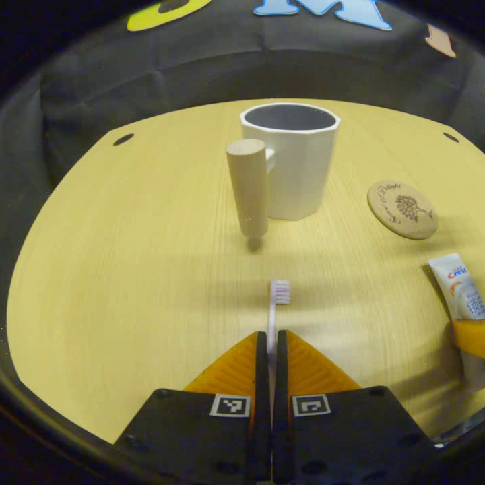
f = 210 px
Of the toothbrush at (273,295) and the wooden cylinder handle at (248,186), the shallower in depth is the wooden cylinder handle.
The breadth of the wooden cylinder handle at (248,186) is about 2 cm.
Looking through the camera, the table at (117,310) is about 16 cm away.
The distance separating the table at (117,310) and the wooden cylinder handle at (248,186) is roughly 17 cm.
